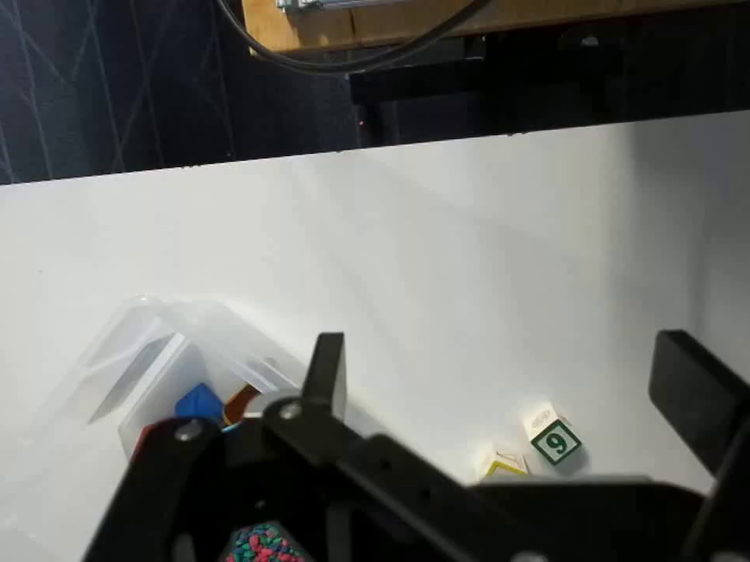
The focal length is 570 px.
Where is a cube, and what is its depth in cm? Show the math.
Pixel: (553, 438)
Edges: (534, 412), (567, 456)
Size in the image = √((567 - 534)² + (456 - 412)²) = 55 px
Real size ≈ 4.2 cm
Distance = focal length · real size / size in the image = 570 · 4.2 / 55 = 43.5 cm
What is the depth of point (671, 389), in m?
0.150
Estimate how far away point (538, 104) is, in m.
1.295
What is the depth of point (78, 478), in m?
0.459
